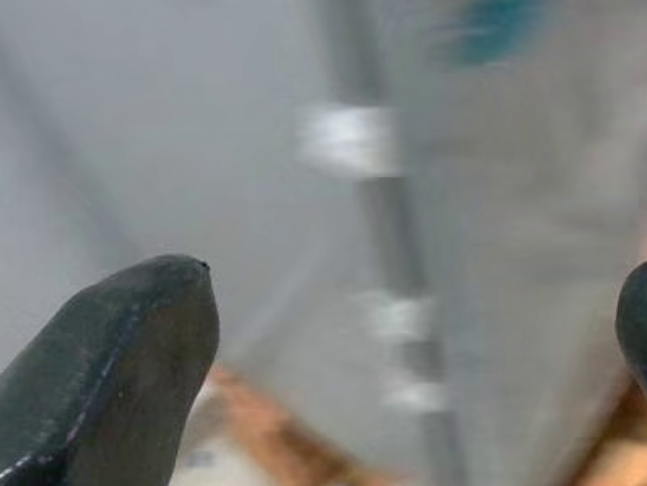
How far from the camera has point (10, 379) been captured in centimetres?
6.7

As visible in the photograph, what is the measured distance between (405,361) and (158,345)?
34.5cm

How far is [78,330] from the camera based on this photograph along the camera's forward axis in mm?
73

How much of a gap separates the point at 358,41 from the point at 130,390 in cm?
18.9

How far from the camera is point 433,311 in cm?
36.0

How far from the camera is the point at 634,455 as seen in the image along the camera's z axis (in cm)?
76.2

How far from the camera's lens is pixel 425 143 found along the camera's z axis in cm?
27.2

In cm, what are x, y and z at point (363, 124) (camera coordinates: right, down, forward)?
(1.7, -4.8, 26.9)

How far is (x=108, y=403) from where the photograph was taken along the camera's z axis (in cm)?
6.6

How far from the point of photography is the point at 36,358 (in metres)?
0.069

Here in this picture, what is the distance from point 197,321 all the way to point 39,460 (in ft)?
0.127

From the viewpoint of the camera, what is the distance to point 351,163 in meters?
0.295

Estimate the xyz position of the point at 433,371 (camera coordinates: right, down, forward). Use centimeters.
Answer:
(6.8, 7.9, 40.0)

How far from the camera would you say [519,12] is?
279mm

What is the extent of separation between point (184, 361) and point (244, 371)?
2.241ft

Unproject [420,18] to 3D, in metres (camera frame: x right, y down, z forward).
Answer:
(0.035, -0.081, 0.237)
